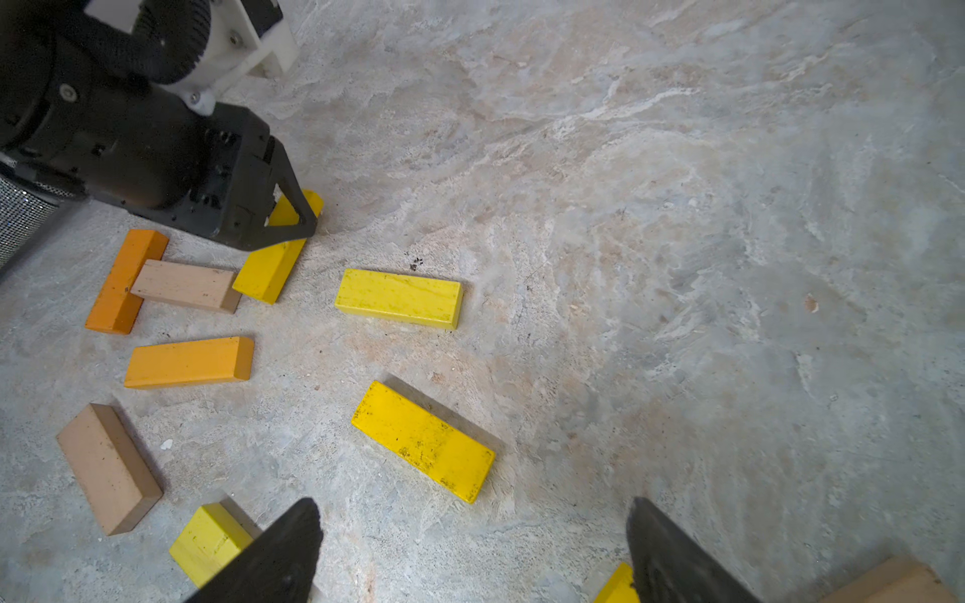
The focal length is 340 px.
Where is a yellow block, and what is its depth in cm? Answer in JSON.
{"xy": [437, 448], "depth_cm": 20.7}
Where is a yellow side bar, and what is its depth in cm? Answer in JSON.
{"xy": [403, 298], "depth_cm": 24.4}
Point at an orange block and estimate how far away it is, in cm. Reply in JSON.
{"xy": [115, 308], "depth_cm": 28.2}
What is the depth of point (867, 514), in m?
0.176
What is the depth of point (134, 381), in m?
0.257
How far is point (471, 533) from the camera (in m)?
0.202
